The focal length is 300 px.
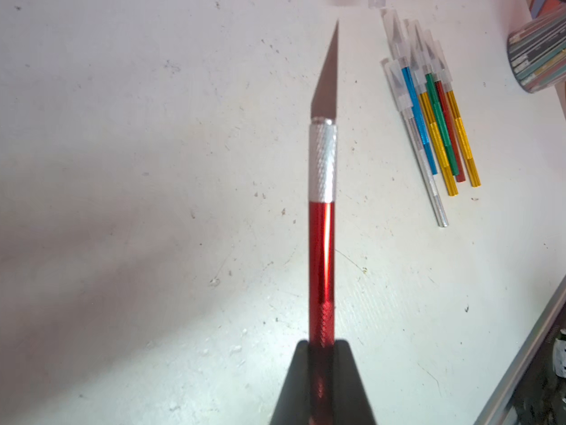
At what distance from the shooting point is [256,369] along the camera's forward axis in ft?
0.576

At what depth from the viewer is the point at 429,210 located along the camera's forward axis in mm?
251

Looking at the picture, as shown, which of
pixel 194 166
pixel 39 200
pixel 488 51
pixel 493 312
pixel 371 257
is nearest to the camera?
pixel 39 200

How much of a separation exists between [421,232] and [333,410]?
0.200 meters

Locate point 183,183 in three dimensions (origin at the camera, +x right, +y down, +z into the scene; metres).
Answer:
(-0.052, -0.015, 0.168)

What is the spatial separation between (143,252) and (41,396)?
0.061 metres

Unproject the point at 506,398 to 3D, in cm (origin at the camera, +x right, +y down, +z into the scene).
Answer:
(20.7, 16.1, 26.7)

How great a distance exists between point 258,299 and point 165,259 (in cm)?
5.4

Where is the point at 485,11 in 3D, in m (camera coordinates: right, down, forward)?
(0.256, -0.237, 0.335)

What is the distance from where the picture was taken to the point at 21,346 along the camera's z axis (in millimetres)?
137

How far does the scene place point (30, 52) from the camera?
14.5 cm

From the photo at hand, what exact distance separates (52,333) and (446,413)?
26.3 centimetres

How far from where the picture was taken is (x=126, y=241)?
0.155m

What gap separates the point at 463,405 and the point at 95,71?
1.096 ft

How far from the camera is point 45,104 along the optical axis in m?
0.146

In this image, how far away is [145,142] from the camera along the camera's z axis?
16.2cm

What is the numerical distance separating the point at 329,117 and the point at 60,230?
132 millimetres

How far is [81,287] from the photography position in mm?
147

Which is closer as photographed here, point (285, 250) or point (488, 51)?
point (285, 250)

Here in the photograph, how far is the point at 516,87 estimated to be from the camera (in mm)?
348

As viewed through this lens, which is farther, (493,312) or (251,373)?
(493,312)

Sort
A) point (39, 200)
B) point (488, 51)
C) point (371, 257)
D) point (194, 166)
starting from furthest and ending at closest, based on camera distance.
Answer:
point (488, 51) > point (371, 257) > point (194, 166) > point (39, 200)

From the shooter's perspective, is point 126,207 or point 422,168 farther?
point 422,168
